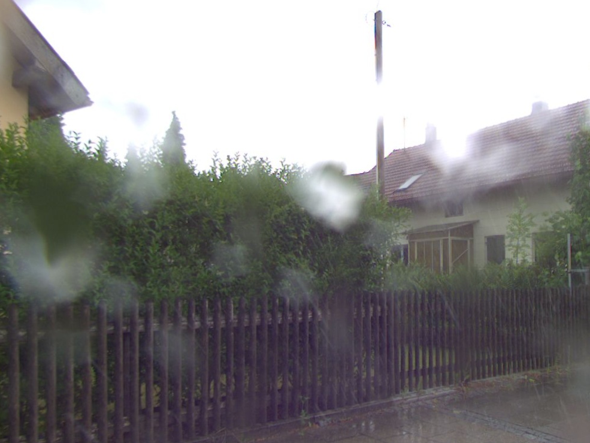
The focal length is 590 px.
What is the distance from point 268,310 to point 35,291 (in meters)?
1.71

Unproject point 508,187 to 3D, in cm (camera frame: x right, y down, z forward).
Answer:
(706, -106, 1926)

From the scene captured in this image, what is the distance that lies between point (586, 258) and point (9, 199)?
7587 millimetres

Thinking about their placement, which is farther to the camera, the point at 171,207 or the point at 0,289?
the point at 171,207

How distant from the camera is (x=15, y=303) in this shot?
3.93 metres

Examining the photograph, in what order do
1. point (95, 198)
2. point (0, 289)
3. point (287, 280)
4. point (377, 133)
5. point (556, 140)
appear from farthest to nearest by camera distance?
point (556, 140)
point (377, 133)
point (287, 280)
point (95, 198)
point (0, 289)

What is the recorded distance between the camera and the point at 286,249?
5.63 metres

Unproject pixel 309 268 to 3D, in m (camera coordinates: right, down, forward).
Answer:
(0.14, 0.42, 5.46)

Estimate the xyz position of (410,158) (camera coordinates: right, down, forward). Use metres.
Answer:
(5.33, -2.76, 27.15)

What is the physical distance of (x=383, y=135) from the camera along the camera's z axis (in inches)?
412

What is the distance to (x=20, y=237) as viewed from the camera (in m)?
3.89

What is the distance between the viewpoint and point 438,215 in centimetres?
2185

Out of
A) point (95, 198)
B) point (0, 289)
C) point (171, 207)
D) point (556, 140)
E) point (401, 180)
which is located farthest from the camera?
point (401, 180)

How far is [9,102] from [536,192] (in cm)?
1507

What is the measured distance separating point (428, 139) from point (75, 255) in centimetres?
2546

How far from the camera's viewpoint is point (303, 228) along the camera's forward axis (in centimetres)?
528

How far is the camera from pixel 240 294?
16.2 ft

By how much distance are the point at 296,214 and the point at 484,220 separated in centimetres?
1596

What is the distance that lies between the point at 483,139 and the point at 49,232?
22009 millimetres

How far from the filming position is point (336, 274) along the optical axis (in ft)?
17.8

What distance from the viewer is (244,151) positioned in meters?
5.26

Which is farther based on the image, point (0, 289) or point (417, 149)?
point (417, 149)

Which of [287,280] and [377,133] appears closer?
[287,280]
